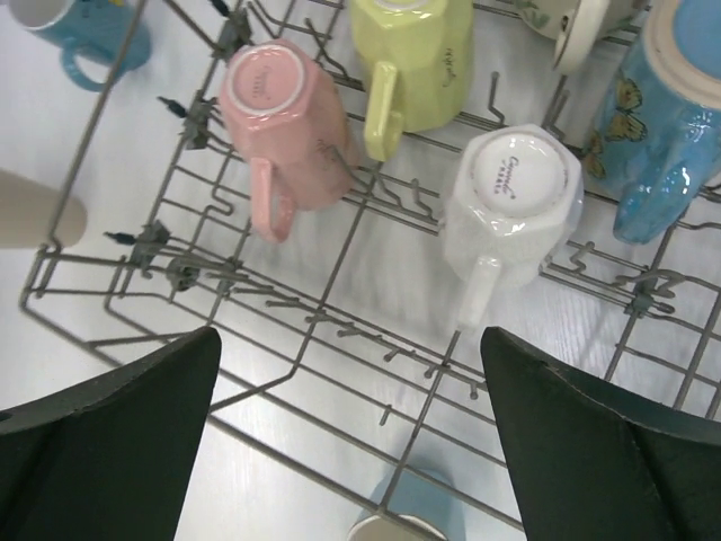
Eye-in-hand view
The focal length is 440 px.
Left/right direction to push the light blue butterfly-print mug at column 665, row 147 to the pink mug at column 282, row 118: left.
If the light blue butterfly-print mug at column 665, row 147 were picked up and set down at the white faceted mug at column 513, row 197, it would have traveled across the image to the left.
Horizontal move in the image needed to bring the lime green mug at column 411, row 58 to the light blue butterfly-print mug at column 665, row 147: right.
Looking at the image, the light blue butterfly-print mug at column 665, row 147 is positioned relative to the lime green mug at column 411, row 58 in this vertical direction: down.
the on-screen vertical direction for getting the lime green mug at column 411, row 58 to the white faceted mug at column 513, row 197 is down
